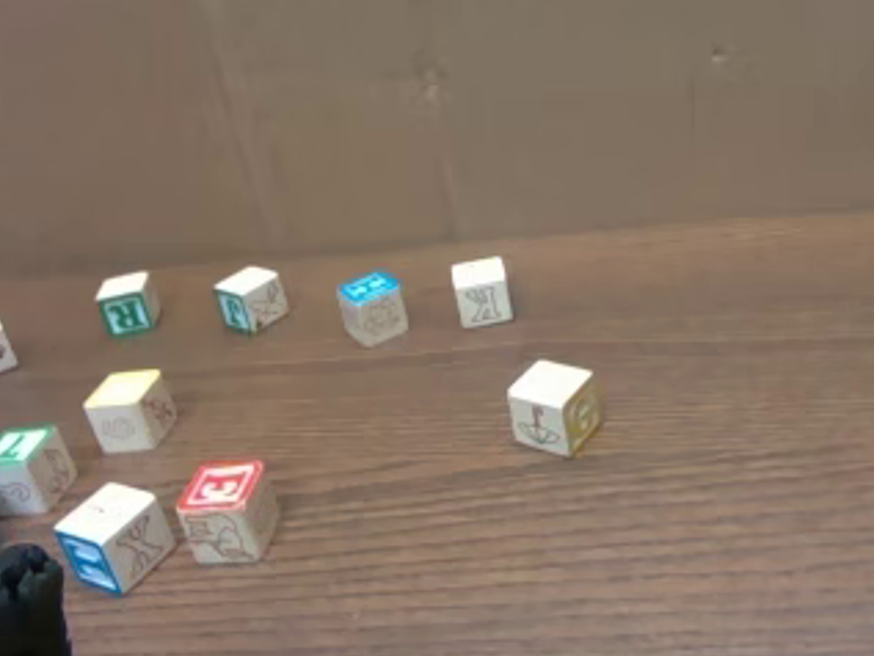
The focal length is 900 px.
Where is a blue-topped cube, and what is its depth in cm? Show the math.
Pixel: (370, 304)
Edges: (362, 276), (384, 341)
Apparent span = sqrt((384 - 362)^2 + (341 - 276)^2) = 69 px
Actual span: about 4.1 cm
Depth = focal length * actual span / apparent span = 900 * 4.1 / 69 = 53.5 cm
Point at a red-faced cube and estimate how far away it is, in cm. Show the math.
Pixel: (230, 503)
Edges: (223, 461), (231, 560)
Apparent span = sqrt((231 - 223)^2 + (560 - 461)^2) = 99 px
Actual span: about 4.1 cm
Depth = focal length * actual span / apparent span = 900 * 4.1 / 99 = 37.3 cm
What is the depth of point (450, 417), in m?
0.45
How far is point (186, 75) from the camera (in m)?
0.64
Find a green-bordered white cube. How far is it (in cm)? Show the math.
Pixel: (23, 469)
Edges: (9, 432), (39, 512)
Apparent span = sqrt((39 - 9)^2 + (512 - 432)^2) = 85 px
Actual span: about 4.2 cm
Depth = focal length * actual span / apparent span = 900 * 4.2 / 85 = 44.5 cm
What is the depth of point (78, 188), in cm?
69.4
